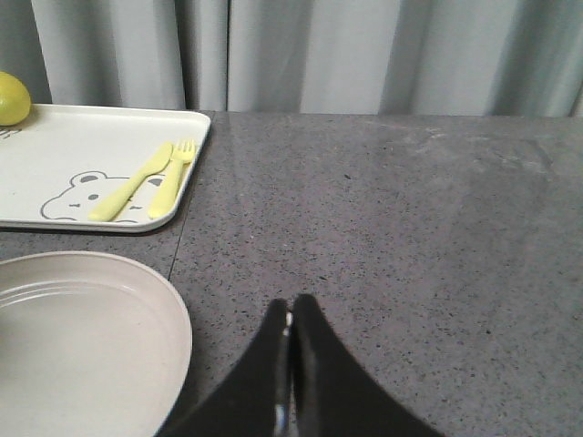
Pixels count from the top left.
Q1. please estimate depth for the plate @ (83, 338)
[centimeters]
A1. 30.5 centimeters

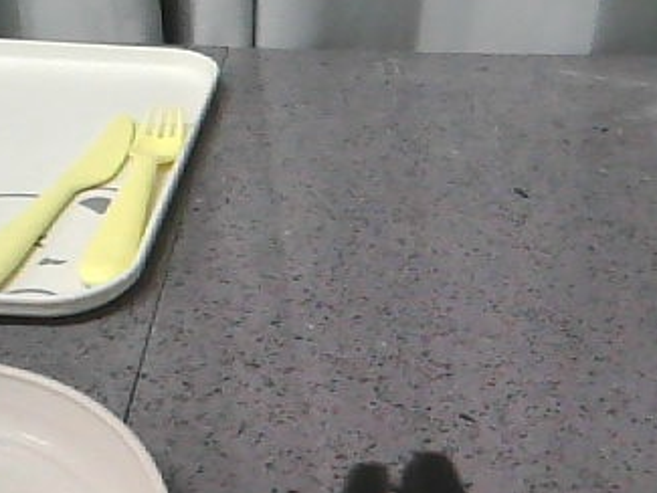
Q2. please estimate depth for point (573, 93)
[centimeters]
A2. 61.5 centimeters

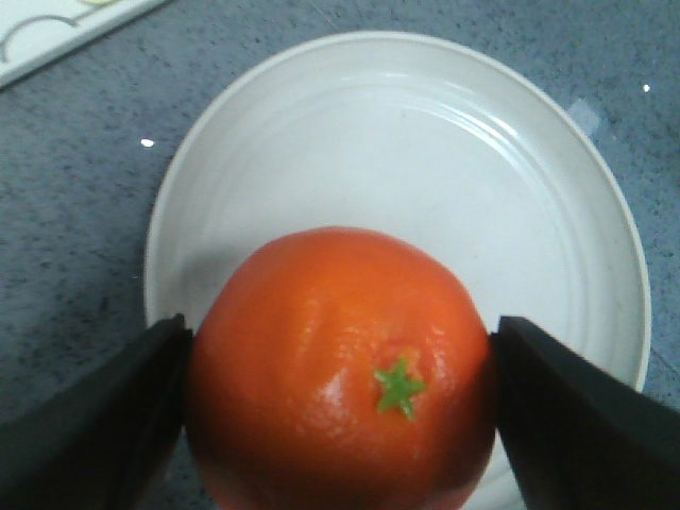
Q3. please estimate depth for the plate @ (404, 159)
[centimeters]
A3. 23.3 centimeters

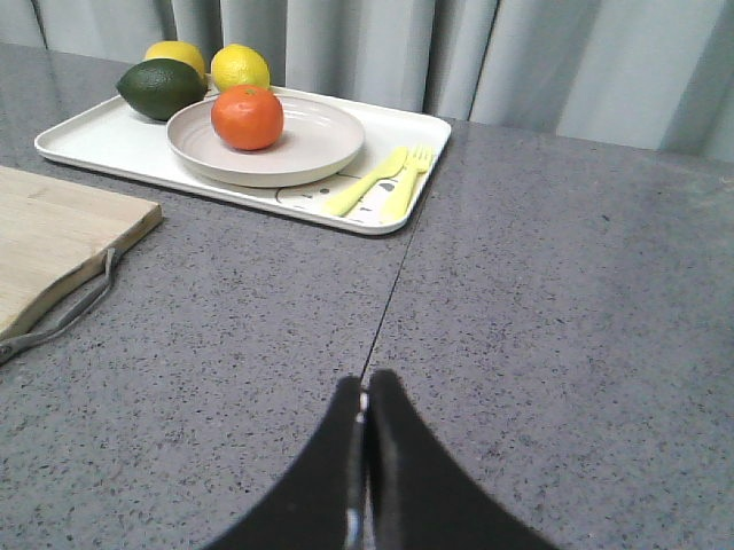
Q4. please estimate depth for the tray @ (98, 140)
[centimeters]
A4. 58.4 centimeters

